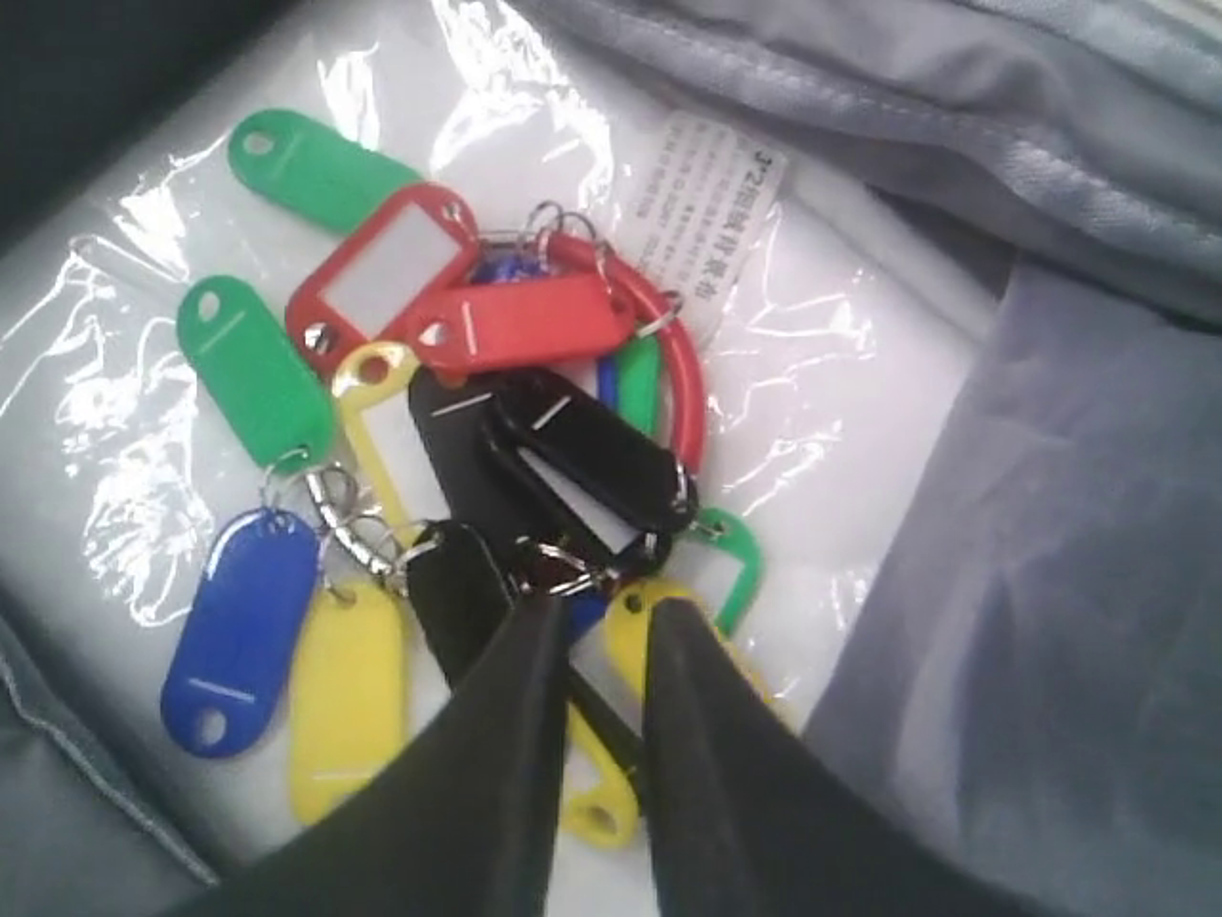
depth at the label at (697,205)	20.6cm
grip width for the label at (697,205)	2.9cm
